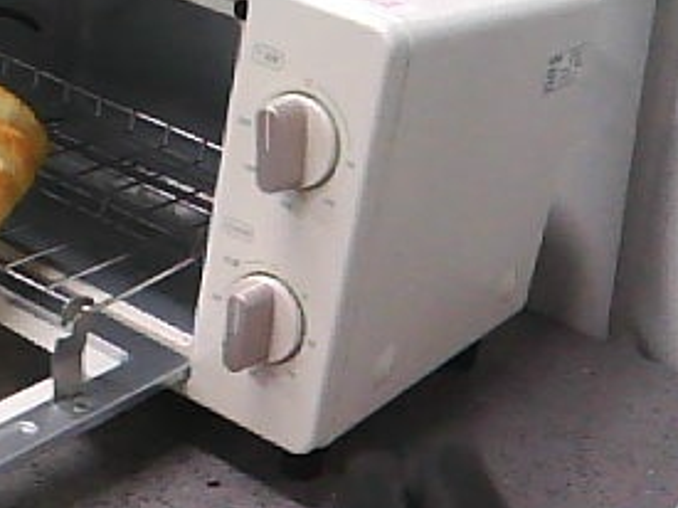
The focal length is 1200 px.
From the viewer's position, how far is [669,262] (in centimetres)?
70.4

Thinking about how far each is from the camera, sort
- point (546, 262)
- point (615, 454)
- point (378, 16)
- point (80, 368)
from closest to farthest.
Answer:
point (378, 16) → point (80, 368) → point (615, 454) → point (546, 262)

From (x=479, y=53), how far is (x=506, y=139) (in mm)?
65

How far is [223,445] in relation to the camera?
534 millimetres

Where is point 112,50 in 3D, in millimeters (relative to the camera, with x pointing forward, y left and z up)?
(741, 137, 124)

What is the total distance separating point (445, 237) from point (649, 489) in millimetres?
161

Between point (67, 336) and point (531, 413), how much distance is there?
247mm

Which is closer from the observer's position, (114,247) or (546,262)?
(114,247)

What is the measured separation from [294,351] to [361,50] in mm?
122

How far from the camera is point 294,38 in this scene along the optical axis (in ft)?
1.45

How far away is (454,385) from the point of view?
0.62m

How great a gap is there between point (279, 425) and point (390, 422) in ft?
0.33

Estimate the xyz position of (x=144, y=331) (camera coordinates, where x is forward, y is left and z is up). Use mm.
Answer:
(524, 83, -33)

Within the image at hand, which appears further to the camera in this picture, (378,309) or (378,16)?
(378,309)

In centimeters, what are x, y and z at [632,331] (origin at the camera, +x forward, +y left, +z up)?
(73.1, -18.0, -4.8)

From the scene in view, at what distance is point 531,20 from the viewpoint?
50.8 centimetres

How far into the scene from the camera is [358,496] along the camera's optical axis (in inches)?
3.99

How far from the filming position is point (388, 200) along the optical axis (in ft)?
1.50

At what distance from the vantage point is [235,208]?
0.47m

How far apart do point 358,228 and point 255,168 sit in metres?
0.05

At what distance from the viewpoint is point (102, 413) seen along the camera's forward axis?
0.47 metres

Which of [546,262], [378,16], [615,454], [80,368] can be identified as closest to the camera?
[378,16]

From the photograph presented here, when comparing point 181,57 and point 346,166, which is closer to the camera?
point 346,166
